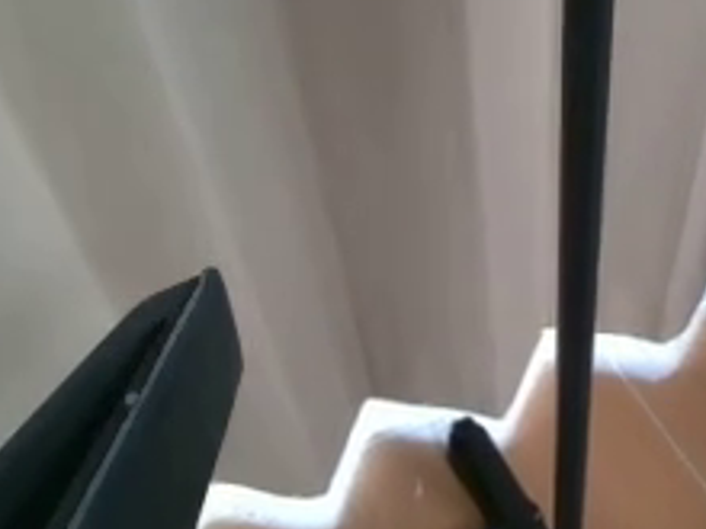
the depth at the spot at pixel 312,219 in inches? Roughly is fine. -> 32
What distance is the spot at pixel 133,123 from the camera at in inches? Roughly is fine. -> 26
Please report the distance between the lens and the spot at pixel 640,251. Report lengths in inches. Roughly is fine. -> 37
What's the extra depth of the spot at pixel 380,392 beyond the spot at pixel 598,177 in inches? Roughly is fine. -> 19
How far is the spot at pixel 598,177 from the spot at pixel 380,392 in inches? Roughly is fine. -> 20
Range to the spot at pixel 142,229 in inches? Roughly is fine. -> 28
